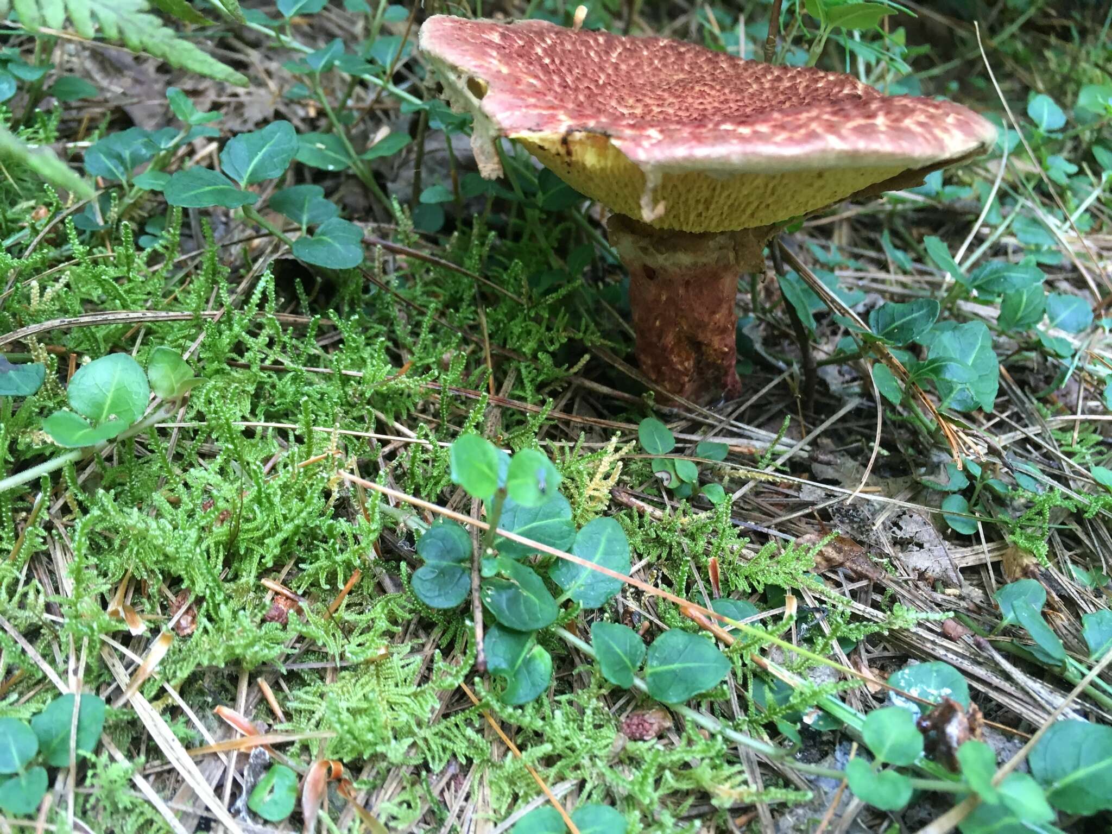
**From end to end, how long is the oval green leaf at pixel (204, 190), in millimeters? No need to be exact. Reply in plain English.**
Around 15 mm, longest side.

**What depth does the camera see the mushroom stem at pixel (687, 302) at, in millimeters? No need to be exact. Reply in plain English.**
Estimated at 150 mm.

**To grasp the green leaf at pixel (973, 360), what opening width is needed, in millimeters? No need to be exact. Reply in plain English.**
I'd say 14 mm.

**distance camera the oval green leaf at pixel (204, 190)
(in millimeters) No need to be exact. Reply in plain English.**
Close to 142 mm.

**Which is more close to camera, the plant stem at pixel (753, 742) or the green leaf at pixel (973, 360)? Reply in plain English.**
The plant stem is closer to the camera.

**Based on this photo, what's the distance between the plant stem at pixel (753, 742) and the oval green leaf at pixel (204, 190), in millimeters? No need to be exact. Reply in plain English.**
Somewhere around 119 mm.

